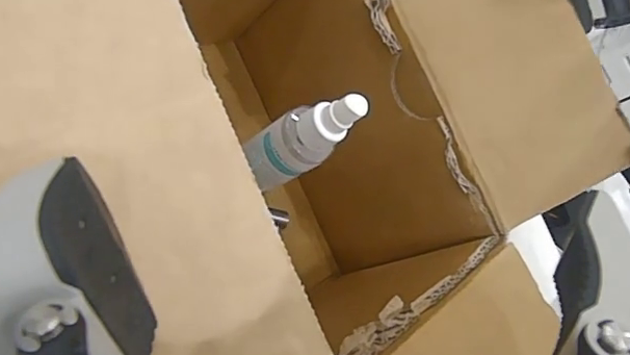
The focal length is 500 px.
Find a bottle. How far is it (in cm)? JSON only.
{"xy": [302, 135], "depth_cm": 30.2}
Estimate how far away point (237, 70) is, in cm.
41.4
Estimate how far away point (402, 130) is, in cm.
34.0
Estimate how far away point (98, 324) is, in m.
0.083
